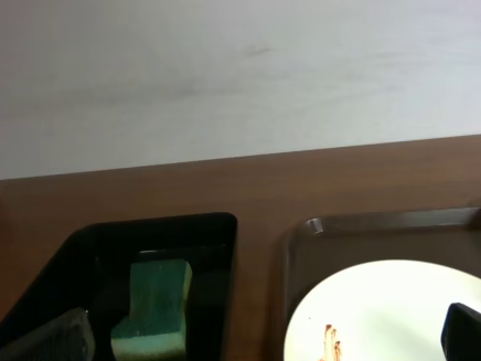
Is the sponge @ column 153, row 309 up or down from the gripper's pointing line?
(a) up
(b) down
(b) down
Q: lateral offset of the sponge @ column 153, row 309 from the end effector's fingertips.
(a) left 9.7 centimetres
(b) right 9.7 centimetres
(a) left 9.7 centimetres
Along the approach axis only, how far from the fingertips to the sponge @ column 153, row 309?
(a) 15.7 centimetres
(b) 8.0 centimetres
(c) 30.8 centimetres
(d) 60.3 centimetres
(a) 15.7 centimetres
